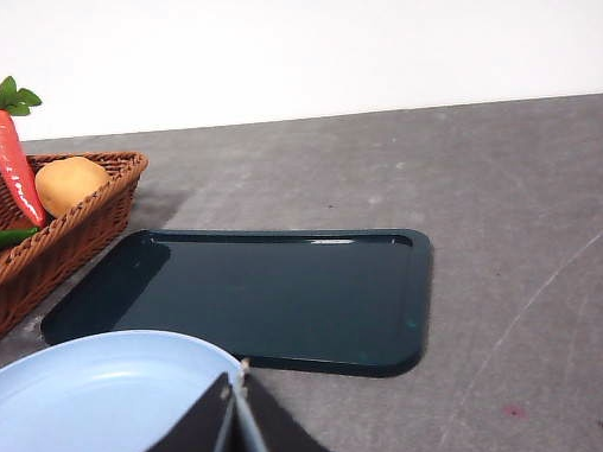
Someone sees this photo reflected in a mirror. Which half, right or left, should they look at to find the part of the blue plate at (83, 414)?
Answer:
Right.
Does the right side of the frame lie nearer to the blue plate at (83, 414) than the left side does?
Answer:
No.
